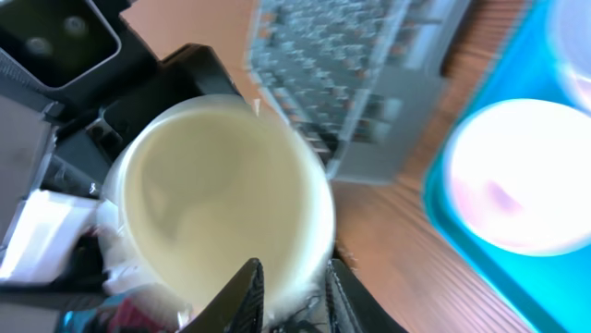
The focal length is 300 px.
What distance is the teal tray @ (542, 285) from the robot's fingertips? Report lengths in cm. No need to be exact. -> around 28cm
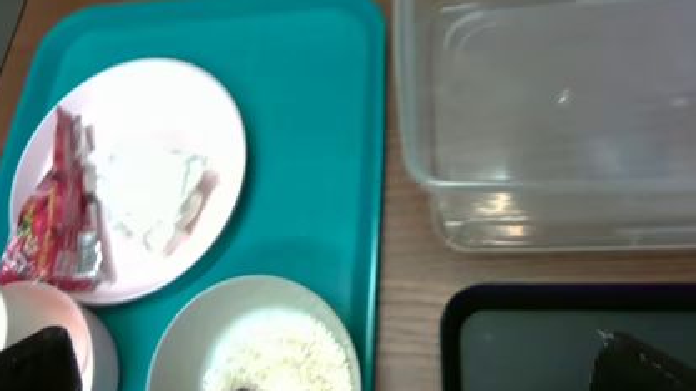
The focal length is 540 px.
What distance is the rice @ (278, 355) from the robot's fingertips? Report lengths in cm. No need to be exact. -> around 24cm
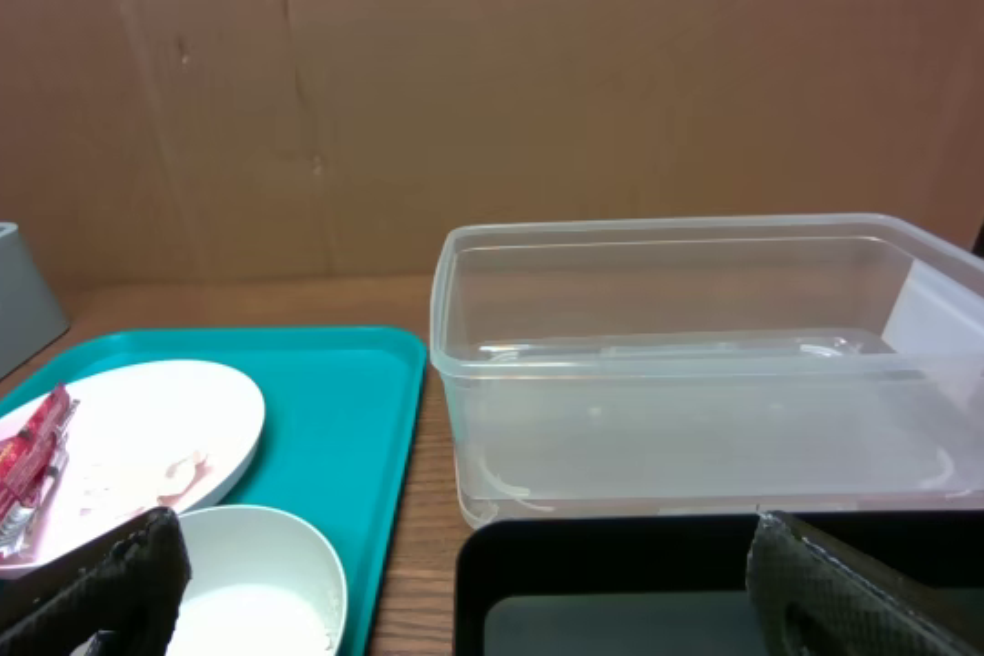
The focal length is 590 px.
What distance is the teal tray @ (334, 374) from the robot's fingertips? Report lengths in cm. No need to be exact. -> around 38cm
